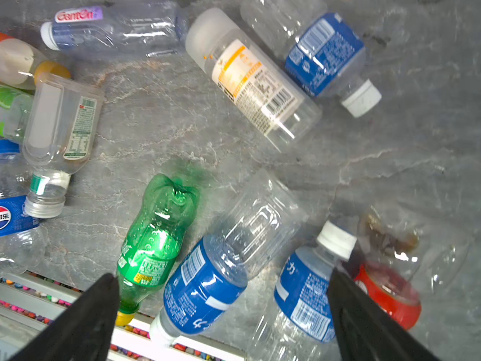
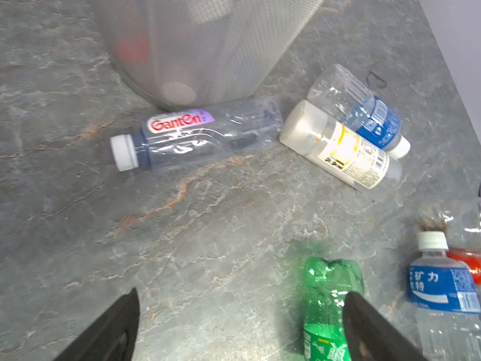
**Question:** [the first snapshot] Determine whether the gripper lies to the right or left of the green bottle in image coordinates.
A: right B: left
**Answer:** A

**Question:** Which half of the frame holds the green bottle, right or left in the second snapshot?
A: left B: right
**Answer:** B

